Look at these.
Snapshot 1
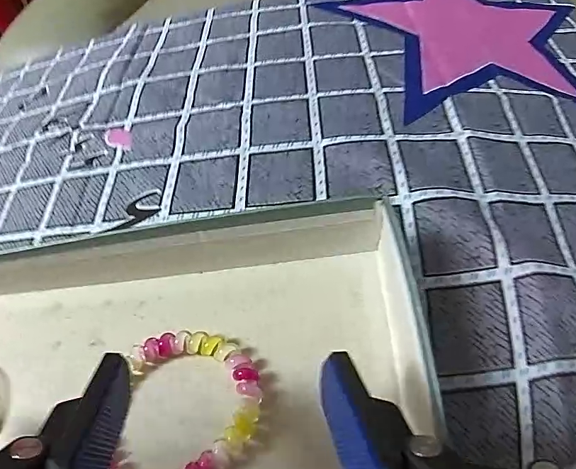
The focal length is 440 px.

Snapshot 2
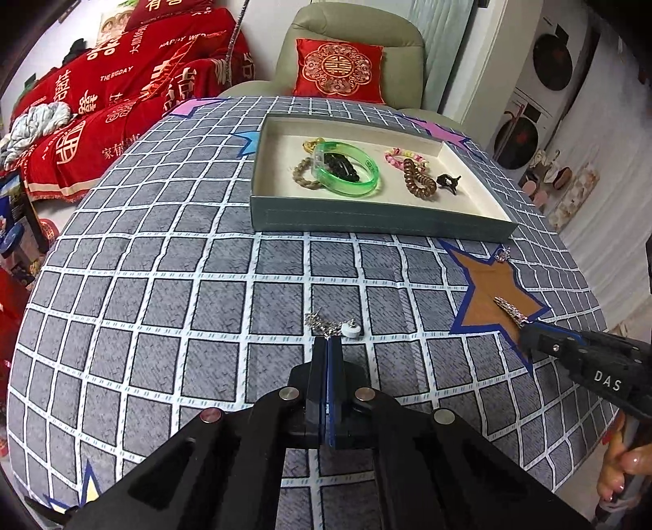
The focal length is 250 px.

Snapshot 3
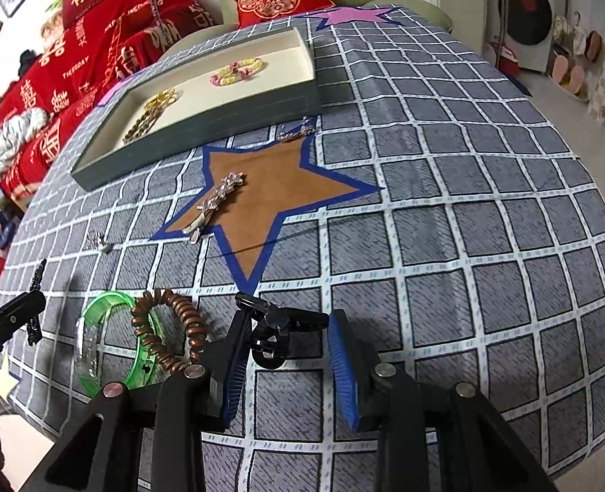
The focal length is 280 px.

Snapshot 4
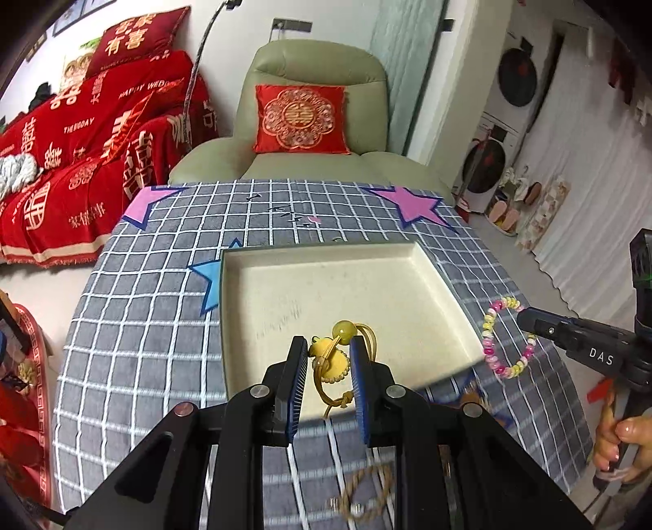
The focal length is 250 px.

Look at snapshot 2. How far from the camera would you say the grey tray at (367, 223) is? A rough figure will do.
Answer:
8 inches, roughly.
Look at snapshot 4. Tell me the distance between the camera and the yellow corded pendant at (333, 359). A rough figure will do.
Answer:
The yellow corded pendant at (333, 359) sits about 5 inches away.
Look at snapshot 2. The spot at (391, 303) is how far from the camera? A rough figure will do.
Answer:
That's 7 inches.
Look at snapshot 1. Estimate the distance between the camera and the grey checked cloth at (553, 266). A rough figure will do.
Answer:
The depth is 7 inches.
